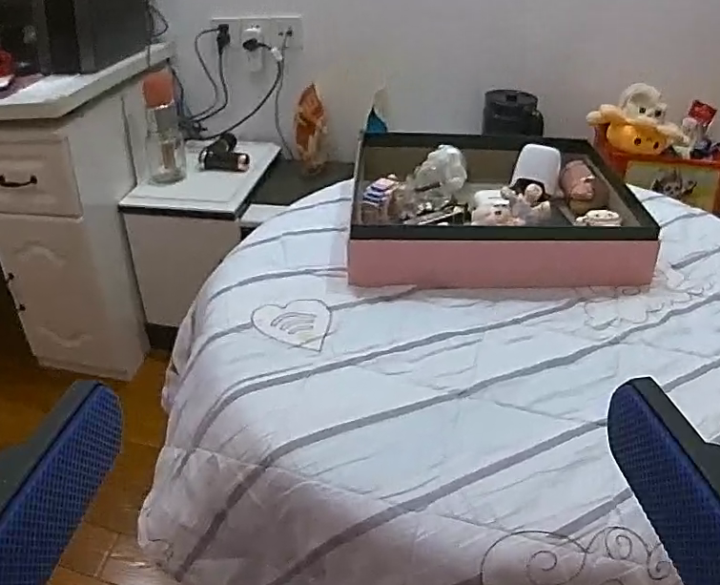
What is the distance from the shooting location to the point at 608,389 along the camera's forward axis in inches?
15.49

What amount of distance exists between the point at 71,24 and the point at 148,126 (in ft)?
1.01

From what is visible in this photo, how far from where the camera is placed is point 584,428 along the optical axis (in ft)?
1.20

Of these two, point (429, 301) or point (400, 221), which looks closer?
point (429, 301)

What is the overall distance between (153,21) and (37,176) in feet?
1.95

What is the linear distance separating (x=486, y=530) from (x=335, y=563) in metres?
0.10

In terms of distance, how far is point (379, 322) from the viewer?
467 mm

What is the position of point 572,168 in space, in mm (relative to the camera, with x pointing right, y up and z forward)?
(241, 135, 625)

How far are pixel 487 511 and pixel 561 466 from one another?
5.7 cm

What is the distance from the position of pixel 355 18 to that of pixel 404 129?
31.6 cm

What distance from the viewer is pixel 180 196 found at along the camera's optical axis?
1.30 metres

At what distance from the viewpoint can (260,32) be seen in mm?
1386

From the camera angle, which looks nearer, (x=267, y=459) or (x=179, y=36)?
(x=267, y=459)

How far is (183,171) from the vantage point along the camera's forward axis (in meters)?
1.36

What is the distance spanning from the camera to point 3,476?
7.6cm

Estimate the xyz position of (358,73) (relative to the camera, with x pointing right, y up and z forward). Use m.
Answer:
(-0.005, 0.555, 1.425)

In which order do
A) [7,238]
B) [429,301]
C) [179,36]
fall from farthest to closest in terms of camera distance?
[179,36]
[7,238]
[429,301]

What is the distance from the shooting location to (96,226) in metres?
1.20

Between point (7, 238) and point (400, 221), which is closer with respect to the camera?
point (400, 221)

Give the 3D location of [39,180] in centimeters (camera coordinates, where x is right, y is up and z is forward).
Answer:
(-67.5, 21.6, 109.2)

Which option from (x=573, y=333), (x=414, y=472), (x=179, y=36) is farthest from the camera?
(x=179, y=36)

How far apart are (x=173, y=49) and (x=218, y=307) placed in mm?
1217

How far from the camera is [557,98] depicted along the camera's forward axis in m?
1.39
